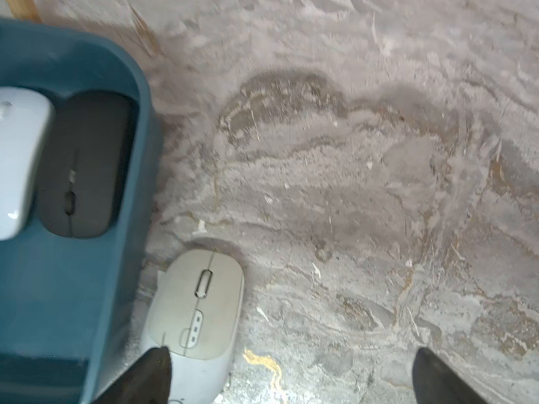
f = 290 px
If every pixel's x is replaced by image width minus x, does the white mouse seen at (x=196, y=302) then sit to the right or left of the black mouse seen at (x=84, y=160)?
Left.
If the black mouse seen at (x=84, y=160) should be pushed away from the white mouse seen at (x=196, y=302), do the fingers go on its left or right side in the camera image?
Right.
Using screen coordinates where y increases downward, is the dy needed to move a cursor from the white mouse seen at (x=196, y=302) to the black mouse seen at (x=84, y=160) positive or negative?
Negative.
